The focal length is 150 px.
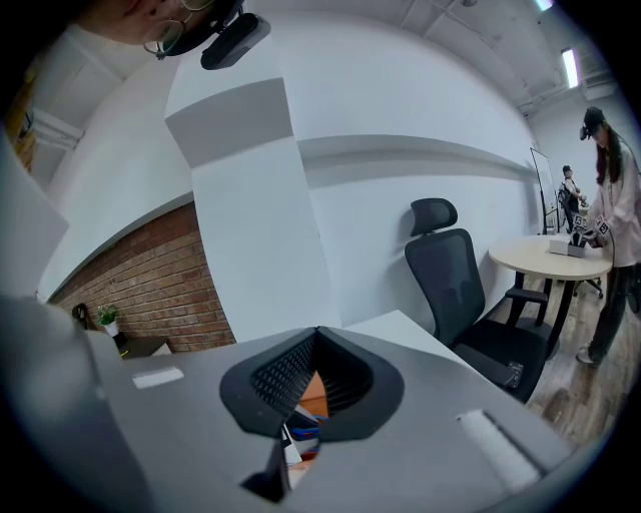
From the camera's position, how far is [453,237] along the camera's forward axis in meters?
0.674

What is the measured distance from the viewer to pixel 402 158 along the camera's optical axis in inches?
27.39

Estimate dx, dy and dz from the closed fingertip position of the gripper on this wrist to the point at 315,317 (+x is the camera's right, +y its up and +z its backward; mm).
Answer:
(-6, -183, -433)

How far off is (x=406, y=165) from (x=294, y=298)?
877 mm

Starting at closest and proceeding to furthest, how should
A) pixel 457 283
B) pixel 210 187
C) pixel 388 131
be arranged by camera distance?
pixel 210 187 < pixel 388 131 < pixel 457 283

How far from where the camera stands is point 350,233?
70.3cm

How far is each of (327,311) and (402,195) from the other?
0.686 meters

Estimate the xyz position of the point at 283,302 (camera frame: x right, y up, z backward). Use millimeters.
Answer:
(-127, -173, -520)

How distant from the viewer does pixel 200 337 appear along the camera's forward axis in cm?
67.7

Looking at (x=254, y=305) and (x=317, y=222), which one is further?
(x=317, y=222)

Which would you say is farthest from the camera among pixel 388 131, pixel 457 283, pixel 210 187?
pixel 457 283

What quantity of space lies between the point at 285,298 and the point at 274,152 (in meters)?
0.511

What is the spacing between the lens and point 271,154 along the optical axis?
17.93 inches

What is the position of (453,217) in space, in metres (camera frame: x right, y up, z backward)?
(0.740, 0.199, -0.668)

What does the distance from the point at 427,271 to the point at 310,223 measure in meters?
0.566

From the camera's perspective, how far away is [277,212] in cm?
48.3

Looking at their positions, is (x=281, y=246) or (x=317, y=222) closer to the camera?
(x=281, y=246)

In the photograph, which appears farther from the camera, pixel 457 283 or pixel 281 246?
pixel 457 283

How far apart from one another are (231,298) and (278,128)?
2.036 ft

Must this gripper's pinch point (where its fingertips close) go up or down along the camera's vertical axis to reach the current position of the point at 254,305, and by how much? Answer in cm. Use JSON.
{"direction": "down", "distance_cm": 13.3}

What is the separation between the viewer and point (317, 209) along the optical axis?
674mm

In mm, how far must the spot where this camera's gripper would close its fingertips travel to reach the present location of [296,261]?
408

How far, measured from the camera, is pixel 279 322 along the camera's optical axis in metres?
0.527

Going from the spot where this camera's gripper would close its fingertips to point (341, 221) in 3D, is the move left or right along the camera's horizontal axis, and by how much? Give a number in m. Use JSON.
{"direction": "right", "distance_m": 0.107}

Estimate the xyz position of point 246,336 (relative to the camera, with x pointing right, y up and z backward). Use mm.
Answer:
(-285, -323, -519)

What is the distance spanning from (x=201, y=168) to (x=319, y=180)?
1.610 feet

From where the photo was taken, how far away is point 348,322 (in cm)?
75.1
